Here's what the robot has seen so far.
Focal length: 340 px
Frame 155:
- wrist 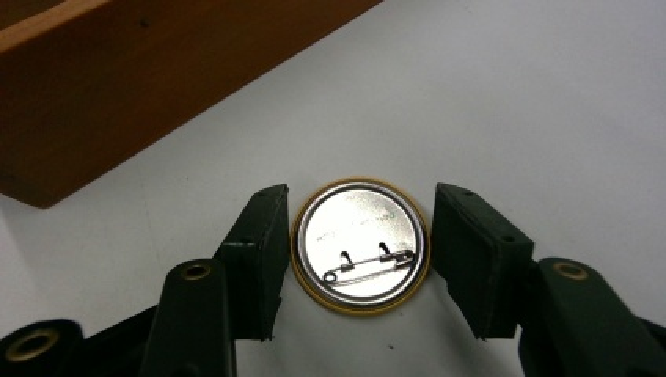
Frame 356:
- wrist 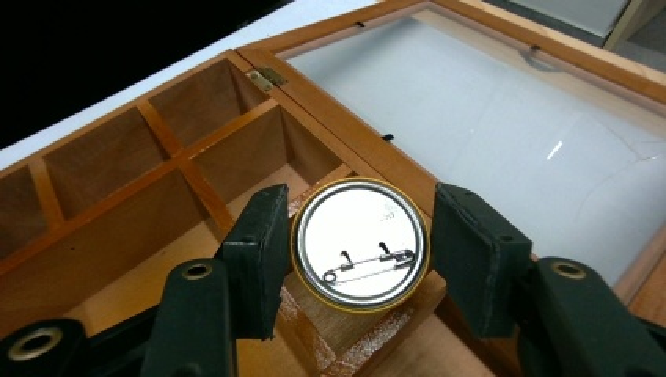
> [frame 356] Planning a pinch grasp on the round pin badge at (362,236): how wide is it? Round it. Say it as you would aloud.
Four centimetres.
